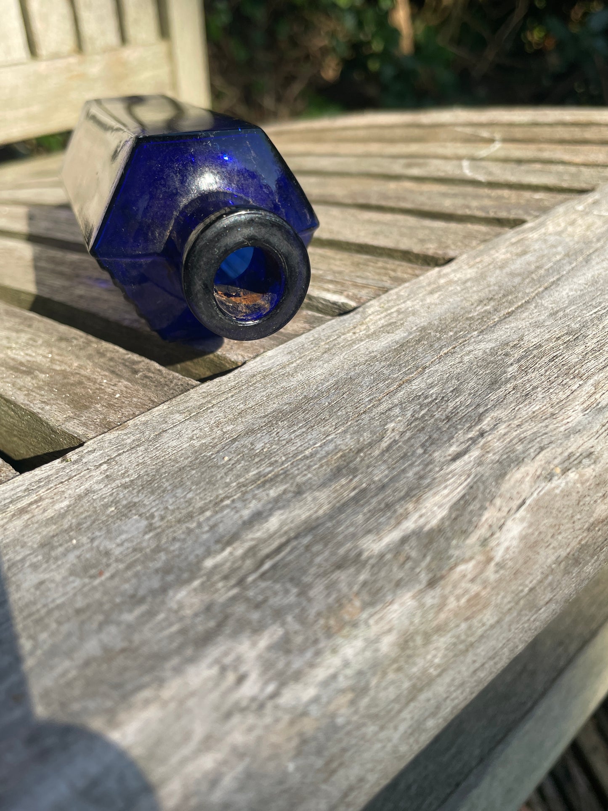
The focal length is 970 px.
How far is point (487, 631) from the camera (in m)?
0.167
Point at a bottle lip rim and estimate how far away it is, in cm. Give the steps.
Position in the image: (225, 243)
Endpoints: (221, 334), (264, 209)
Span in pixels = sqrt((264 - 221)**2 + (334 - 209)**2) = 132 px
True span ~ 2.6 cm
Distance = focal length * true span / span in pixels = 970 * 2.6 / 132 = 19.1 cm
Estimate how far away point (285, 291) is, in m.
0.200
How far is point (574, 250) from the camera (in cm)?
25.8
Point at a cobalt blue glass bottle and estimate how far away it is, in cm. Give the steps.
Position in the image: (191, 217)
Endpoints: (84, 105), (291, 317)
Span in pixels = sqrt((291 - 84)**2 + (317 - 105)**2) = 296 px
True span ~ 6.4 cm
Distance = focal length * true span / span in pixels = 970 * 6.4 / 296 = 21.0 cm
